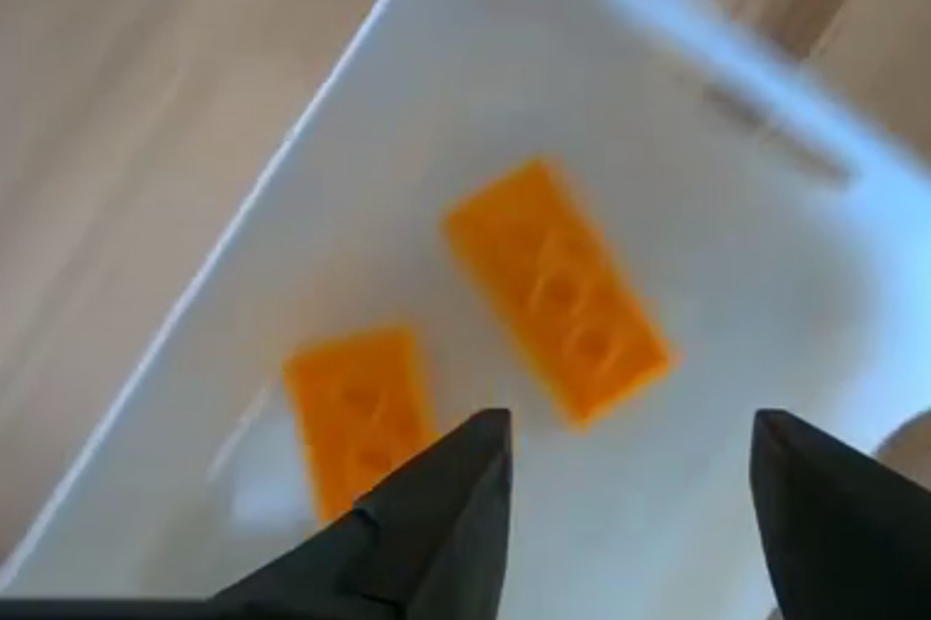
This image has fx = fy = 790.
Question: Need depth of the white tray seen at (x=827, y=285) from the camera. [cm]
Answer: Around 23.3 cm.

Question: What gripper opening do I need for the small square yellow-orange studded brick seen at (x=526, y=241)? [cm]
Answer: Maybe 3.2 cm.

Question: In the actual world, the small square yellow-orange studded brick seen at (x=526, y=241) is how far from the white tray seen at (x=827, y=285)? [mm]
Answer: Approximately 94 mm.

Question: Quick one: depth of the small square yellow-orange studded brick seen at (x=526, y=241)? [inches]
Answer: About 7.9 in.

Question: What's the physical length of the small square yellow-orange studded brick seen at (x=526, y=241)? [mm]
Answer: About 66 mm, I think.

